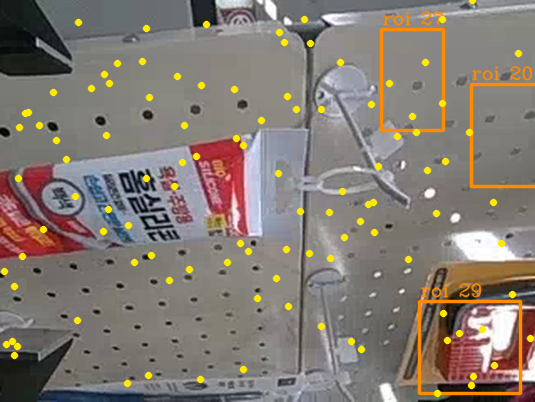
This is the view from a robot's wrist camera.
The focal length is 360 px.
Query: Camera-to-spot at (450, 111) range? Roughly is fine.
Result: It's about 0.25 meters away.
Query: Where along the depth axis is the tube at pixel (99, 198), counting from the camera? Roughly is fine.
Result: Its depth is about 0.13 meters.
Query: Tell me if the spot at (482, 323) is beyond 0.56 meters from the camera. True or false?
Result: false
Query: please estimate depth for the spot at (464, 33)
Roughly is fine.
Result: It's 0.22 meters away.
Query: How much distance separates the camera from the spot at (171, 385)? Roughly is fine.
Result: Depth: 0.24 meters.
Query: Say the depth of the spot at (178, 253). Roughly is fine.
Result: I'd say 0.29 meters.
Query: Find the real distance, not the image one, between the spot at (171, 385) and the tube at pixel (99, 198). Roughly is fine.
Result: Approximately 0.16 meters.
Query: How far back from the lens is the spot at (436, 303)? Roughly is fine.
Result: Somewhere near 0.25 meters.
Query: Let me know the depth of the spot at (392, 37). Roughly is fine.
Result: Around 0.21 meters.
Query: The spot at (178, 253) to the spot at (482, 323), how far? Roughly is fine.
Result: The distance is about 0.23 meters.
